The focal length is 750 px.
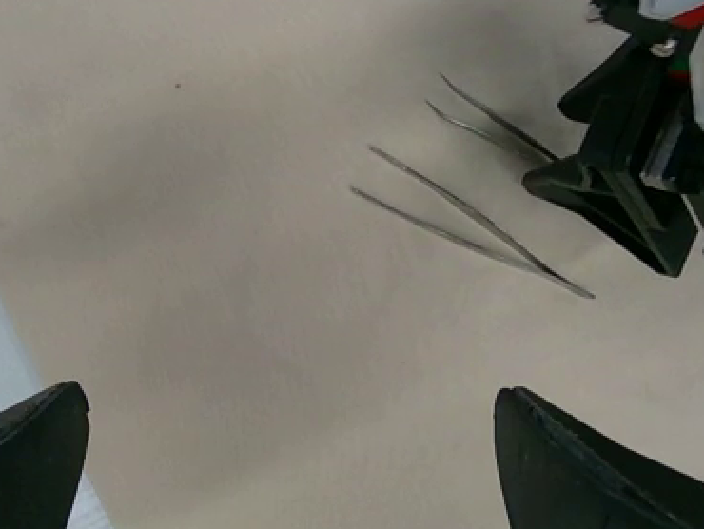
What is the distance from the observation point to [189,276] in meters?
0.313

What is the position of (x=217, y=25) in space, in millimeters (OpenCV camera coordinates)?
(-55, -97, 309)

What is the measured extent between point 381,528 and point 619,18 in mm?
248

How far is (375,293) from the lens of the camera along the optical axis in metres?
0.343

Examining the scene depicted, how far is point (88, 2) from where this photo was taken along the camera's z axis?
0.291 meters

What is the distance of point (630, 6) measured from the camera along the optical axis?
20.2 centimetres

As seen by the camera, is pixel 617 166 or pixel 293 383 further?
pixel 293 383

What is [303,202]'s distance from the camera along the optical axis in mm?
327

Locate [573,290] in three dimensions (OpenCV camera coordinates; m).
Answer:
(0.110, 0.013, 0.379)

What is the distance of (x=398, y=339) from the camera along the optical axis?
0.349m

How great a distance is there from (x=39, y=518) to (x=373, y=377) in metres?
0.236

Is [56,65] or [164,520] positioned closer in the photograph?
[56,65]

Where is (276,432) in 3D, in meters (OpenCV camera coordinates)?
(-0.034, 0.076, 0.332)

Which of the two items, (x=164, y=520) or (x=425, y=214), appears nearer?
(x=164, y=520)

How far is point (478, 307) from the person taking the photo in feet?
1.187

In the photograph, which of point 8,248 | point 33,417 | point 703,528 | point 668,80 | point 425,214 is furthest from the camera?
point 425,214

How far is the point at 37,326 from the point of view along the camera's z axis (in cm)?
29.3

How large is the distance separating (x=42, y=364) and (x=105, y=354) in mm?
25

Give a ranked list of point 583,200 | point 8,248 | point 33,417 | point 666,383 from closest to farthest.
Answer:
point 33,417, point 8,248, point 583,200, point 666,383

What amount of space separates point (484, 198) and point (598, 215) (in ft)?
0.180

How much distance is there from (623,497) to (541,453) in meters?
0.030

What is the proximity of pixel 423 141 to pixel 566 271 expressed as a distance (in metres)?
0.100

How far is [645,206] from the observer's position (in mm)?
255
